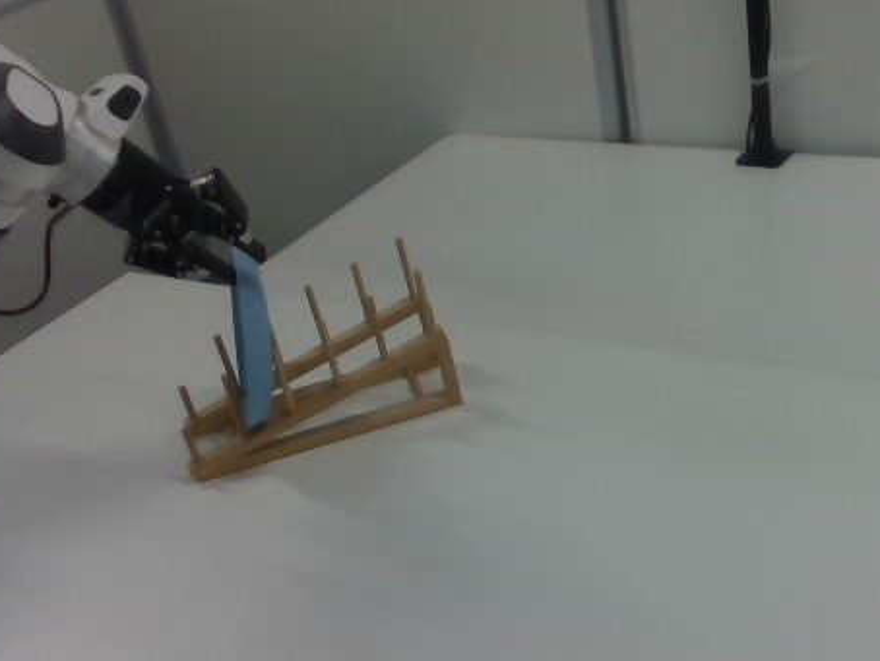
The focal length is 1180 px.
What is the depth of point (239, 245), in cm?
118.2
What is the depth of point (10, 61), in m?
1.000
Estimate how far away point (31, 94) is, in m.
0.959
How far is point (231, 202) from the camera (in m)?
1.143
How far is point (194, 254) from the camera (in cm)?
119.5
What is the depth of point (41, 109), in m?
0.956
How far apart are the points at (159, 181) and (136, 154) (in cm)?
3.1
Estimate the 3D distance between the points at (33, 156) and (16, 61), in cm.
12.9
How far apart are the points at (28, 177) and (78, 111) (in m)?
0.126
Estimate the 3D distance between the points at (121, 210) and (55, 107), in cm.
13.5
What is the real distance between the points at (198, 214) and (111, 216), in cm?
8.2
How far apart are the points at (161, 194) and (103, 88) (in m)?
0.108
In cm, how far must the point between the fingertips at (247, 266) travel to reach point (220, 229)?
6.6
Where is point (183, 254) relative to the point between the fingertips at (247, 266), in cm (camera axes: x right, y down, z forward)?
-4.9, -0.6, -4.9
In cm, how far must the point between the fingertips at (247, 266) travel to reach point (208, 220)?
7.0
